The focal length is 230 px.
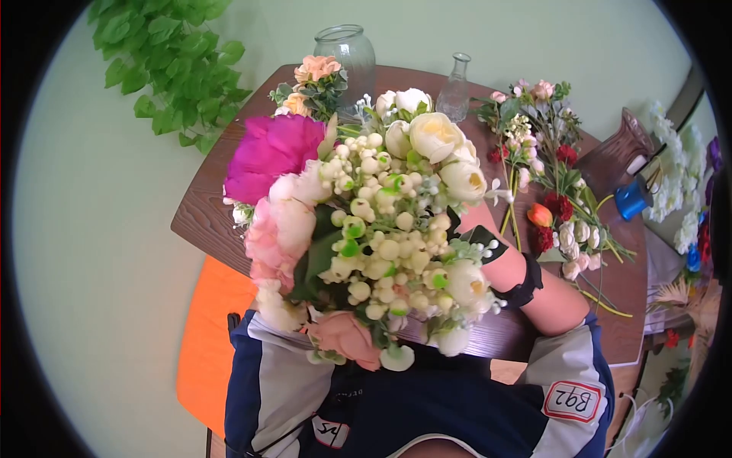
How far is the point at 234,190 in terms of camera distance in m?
0.172

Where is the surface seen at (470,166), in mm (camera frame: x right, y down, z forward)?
(53, -32, 116)

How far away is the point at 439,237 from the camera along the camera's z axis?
12.7 centimetres

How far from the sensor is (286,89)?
29.7 cm

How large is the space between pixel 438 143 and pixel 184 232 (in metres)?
0.537

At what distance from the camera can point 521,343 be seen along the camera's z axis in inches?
10.92

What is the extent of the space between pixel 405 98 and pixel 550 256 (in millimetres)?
332

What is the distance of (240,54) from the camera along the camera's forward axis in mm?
436

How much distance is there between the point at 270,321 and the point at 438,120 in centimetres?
16.8

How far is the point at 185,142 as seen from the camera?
450 mm

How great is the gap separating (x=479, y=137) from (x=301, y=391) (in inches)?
20.71

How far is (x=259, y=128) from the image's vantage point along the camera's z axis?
0.158 metres

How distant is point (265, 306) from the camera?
0.137m

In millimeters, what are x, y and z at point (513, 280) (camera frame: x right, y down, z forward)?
(155, 60, 219)

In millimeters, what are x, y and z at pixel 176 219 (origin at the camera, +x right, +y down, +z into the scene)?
(-468, -15, 411)

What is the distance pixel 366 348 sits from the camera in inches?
5.15

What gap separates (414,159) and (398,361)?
130mm
